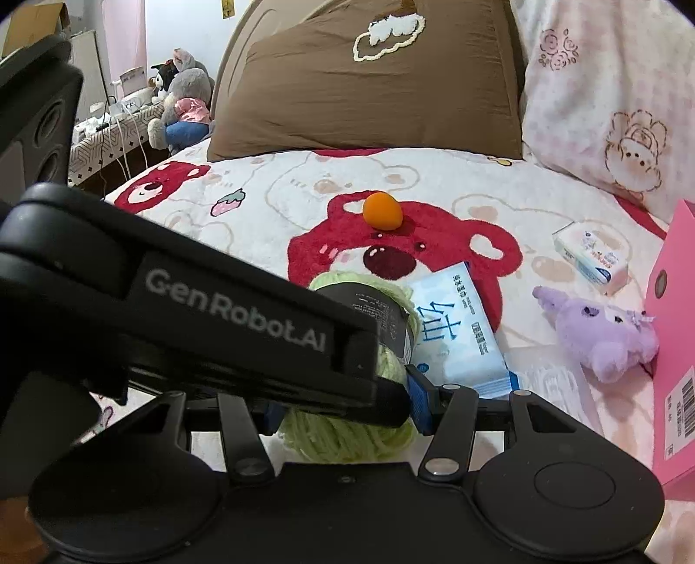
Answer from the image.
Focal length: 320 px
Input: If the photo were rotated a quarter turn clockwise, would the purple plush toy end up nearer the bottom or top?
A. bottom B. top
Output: A
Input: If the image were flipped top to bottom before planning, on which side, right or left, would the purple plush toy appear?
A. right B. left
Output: A
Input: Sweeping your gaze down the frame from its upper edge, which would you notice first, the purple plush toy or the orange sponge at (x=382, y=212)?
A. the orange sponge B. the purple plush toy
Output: A
